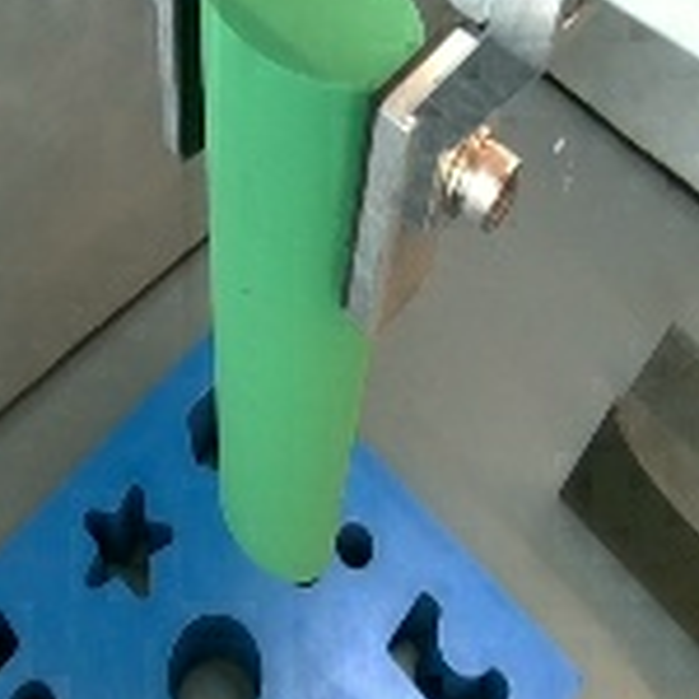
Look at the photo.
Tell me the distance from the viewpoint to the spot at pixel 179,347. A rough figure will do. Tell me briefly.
About 46 cm from the camera.
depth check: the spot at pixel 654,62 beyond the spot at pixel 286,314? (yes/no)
Yes
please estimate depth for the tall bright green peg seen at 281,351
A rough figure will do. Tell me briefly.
Somewhere near 16 cm.
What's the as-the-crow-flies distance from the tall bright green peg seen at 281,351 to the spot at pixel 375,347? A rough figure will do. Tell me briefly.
32 cm or so.
